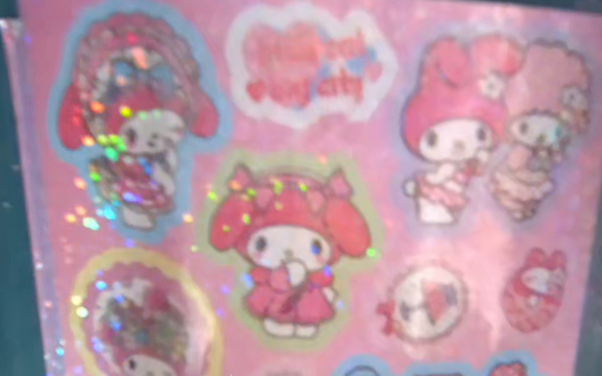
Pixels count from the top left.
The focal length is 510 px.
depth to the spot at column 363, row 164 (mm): 72
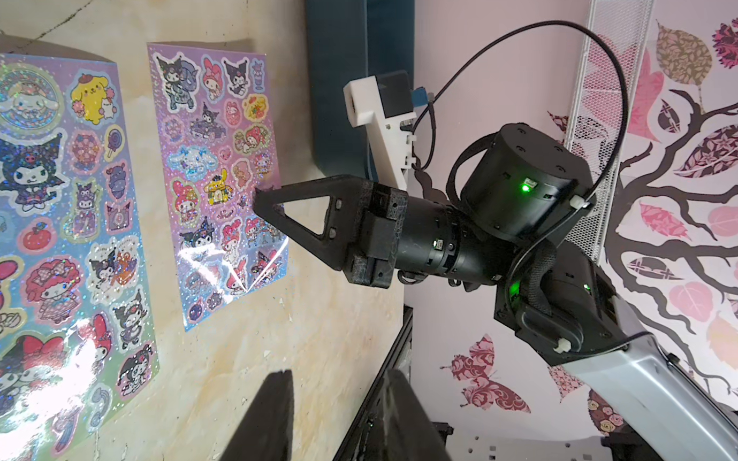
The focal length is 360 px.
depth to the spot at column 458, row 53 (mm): 696
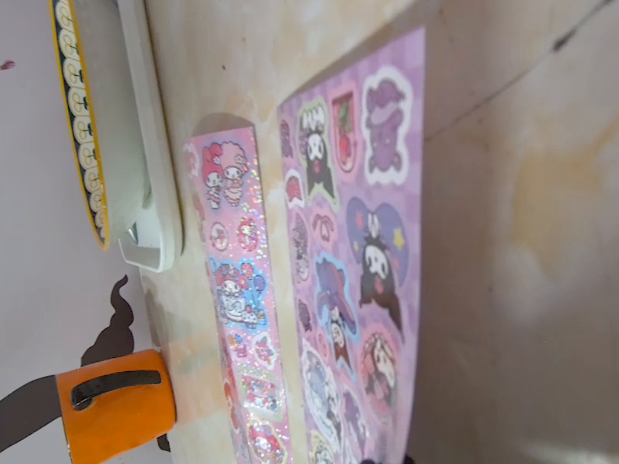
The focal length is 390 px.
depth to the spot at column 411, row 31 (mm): 81
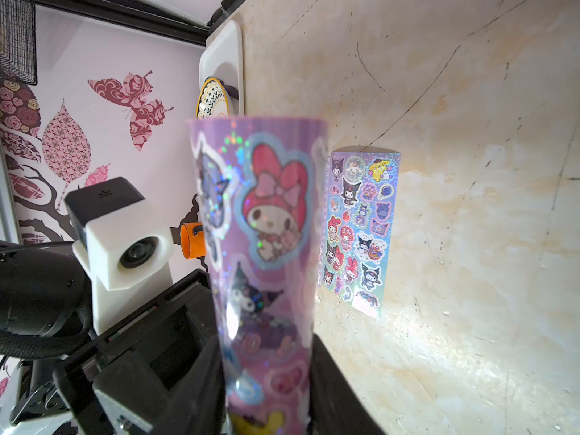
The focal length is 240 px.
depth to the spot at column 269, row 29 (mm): 380
